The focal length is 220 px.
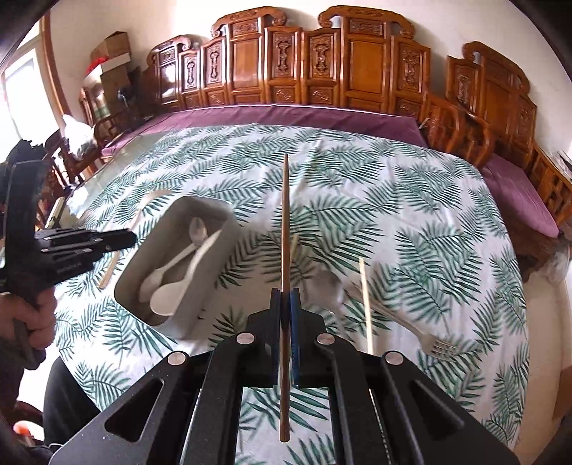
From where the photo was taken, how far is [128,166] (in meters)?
0.58

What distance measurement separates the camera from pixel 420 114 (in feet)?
2.78

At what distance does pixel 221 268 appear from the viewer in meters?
0.31

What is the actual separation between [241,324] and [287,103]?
4.047ft

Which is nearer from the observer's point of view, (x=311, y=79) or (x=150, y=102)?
(x=311, y=79)

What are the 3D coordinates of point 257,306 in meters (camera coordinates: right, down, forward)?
(-0.034, 0.082, 0.271)

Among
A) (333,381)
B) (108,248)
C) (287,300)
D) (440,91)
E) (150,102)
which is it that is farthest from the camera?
(150,102)

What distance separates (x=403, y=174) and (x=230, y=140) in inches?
18.36

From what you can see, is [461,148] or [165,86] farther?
[165,86]

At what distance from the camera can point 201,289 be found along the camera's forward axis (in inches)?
10.41

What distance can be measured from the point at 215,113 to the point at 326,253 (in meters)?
1.19

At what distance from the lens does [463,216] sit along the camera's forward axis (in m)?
0.34

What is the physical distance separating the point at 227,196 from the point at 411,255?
34.1 cm

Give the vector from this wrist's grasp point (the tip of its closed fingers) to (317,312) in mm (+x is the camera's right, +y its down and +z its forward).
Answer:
(40, 51, 131)

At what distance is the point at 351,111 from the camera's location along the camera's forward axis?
941 mm

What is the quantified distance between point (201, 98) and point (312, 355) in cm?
165.2

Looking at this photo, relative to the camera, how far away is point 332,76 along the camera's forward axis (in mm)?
914

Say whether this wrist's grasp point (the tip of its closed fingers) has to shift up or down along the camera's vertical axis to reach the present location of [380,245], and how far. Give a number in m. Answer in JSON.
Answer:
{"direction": "up", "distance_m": 0.030}

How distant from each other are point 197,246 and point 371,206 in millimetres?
299

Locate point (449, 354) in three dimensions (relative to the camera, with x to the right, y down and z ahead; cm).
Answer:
(21.3, 14.6, 19.7)

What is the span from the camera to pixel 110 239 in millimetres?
171

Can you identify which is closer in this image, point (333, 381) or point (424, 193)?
point (333, 381)

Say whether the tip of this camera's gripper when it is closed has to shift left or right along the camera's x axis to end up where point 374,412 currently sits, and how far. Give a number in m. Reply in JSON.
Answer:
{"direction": "right", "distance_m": 0.025}

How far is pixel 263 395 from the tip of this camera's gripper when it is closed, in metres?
0.15

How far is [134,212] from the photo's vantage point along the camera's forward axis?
41.7 centimetres

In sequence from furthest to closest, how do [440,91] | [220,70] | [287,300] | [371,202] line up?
1. [220,70]
2. [440,91]
3. [371,202]
4. [287,300]

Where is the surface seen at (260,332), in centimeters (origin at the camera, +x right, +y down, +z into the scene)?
(-1.0, 3.8, 8.6)
